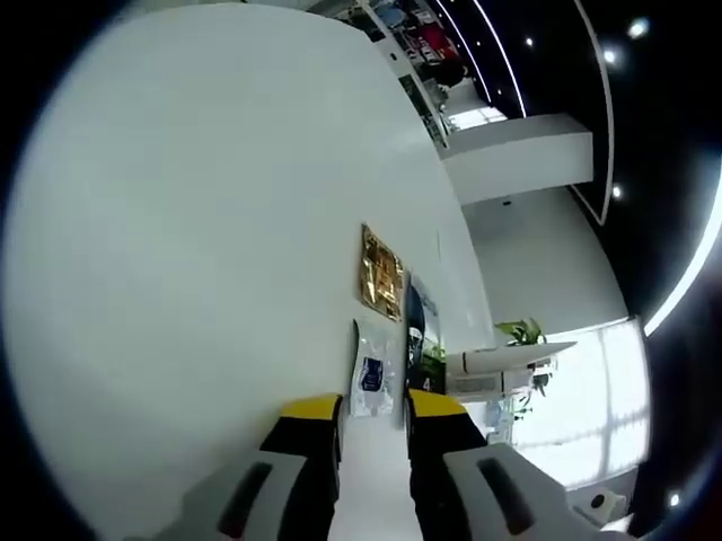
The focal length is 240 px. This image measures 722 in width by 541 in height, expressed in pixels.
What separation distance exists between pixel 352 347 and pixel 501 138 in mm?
2789

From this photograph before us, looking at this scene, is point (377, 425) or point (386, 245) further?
point (386, 245)

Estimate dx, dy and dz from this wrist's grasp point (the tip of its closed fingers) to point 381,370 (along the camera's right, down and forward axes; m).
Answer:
(0.010, 0.011, 0.042)

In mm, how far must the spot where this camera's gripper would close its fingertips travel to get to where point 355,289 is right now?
60

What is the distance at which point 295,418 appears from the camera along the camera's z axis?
3.21 inches

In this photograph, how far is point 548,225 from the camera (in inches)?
98.55

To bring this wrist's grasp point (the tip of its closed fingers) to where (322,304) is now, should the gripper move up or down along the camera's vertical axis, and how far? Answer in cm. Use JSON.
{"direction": "up", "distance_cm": 4.0}

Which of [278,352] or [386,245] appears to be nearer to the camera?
[278,352]

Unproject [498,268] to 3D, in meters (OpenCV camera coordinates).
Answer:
(1.561, -0.214, 2.656)

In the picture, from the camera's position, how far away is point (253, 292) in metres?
0.091

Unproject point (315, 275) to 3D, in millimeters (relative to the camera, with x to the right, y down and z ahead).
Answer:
(-31, -6, 127)

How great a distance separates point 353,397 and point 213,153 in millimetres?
151

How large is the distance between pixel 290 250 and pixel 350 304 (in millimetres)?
54

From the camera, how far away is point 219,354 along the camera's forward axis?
7.2 centimetres

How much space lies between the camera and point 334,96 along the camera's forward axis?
0.179m

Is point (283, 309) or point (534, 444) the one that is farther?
point (534, 444)

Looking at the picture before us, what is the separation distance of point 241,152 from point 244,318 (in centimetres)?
8.0

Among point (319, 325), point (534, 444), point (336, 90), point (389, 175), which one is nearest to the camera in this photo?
point (319, 325)

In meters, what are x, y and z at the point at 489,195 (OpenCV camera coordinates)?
(1.407, -1.088, 2.470)

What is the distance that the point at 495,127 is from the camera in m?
2.043

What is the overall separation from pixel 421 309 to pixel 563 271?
2960 millimetres

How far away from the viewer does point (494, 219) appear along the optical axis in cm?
300.7

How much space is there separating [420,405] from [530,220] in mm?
3527

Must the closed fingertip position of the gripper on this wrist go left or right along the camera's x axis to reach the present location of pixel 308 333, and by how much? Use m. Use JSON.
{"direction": "left", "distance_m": 0.029}

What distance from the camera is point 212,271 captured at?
7.5cm

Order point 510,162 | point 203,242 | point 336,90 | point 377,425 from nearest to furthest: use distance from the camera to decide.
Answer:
point 203,242 < point 377,425 < point 336,90 < point 510,162

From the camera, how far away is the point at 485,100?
402.7cm
